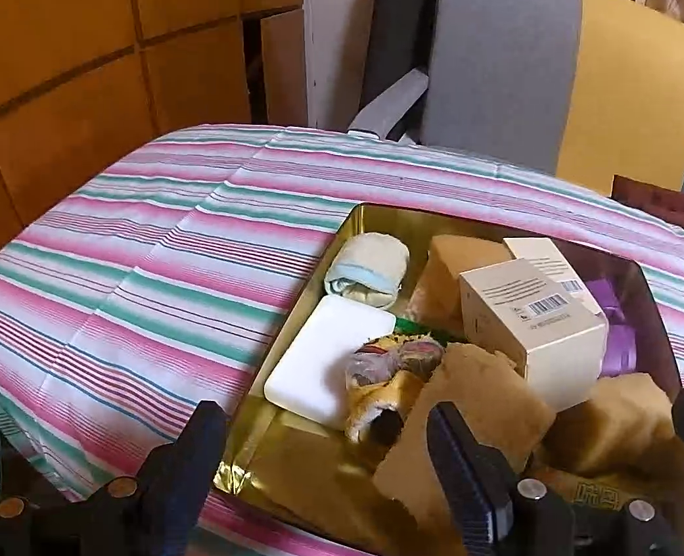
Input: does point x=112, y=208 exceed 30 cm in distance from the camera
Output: yes
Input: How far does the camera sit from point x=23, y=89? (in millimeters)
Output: about 445 mm
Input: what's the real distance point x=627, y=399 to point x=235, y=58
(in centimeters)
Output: about 112.0 cm
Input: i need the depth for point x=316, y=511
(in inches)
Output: about 8.2 in
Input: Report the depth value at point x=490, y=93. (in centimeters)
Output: about 91.9 cm
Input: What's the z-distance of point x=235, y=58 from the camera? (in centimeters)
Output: about 96.1 cm
